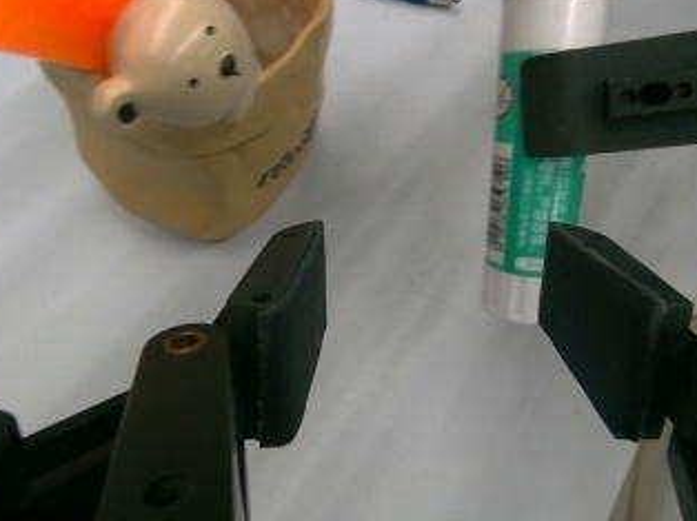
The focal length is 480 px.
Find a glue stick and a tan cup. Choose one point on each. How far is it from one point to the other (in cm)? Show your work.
Glue stick: at (553, 16), depth ≈ 11.1 cm
Tan cup: at (196, 178), depth ≈ 13.6 cm
Offset in the image plane ≈ 10.0 cm
Depth offset = 13.6 − 11.1 = 2.5 cm
Straight-line distance = √(offset in the image plane² + depth offset²) = √(10.0² + 2.5²) = 10.3 cm
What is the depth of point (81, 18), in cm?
8.7
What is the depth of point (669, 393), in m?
0.073
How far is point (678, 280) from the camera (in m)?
0.232
